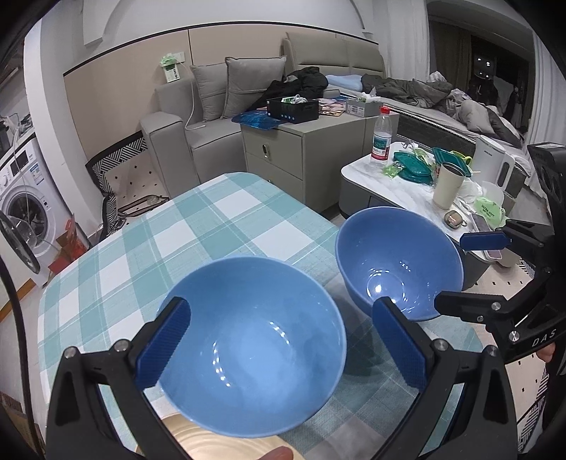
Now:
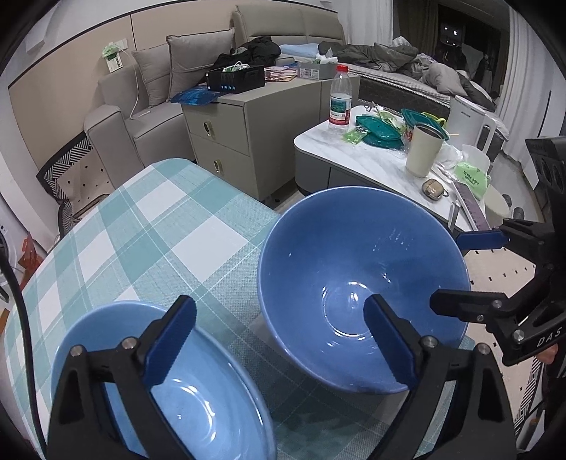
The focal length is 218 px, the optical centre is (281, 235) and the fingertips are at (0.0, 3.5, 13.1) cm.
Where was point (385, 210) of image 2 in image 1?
[413, 229]
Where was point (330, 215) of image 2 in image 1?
[373, 228]
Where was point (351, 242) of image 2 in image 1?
[386, 250]
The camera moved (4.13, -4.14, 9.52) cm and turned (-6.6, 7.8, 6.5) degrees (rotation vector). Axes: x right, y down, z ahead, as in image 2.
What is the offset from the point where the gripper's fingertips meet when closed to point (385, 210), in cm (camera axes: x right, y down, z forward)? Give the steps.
Match in image 1: (413, 229)
Lens distortion: too large to triangulate
Depth: about 17.8 cm
Right of the camera: about 9.4 cm
Down from the camera: about -2.2 cm
Offset = (right, down, depth) - fingertips = (9.4, -2.2, 17.8) - (0.0, 3.5, 13.1) = (9.4, -5.7, 4.7) cm
Is that point where the fingertips would close? no
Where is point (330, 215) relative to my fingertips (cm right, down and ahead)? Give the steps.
Match in image 1: (373, 228)
Lens distortion: too large to triangulate
Depth: about 18.3 cm
Right of the camera = (x - centre x) * depth / focal length = (330 - 281) * 18.3 / 218 = 4.1 cm
Down from the camera = (y - centre y) * depth / focal length = (215 - 235) * 18.3 / 218 = -1.7 cm
Offset = (right, down, depth) - fingertips = (4.1, -1.7, 18.3) - (0.0, 3.5, 13.1) = (4.1, -5.2, 5.2) cm
Is that point where the fingertips would close? no
